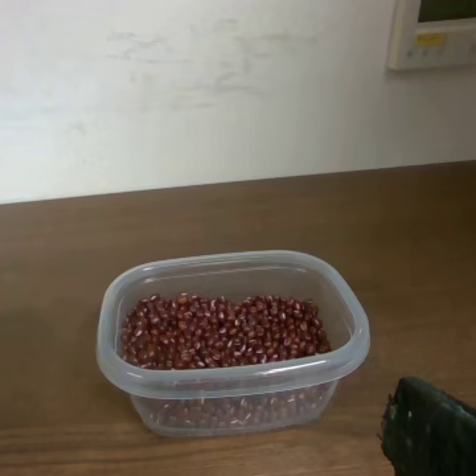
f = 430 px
1. the bowl seen at (271, 396) relative to the jaws, all three axes please
Answer in cm. Roughly is fine. Tell me briefly.
Estimate: 5 centimeters right, 11 centimeters down and 11 centimeters forward.
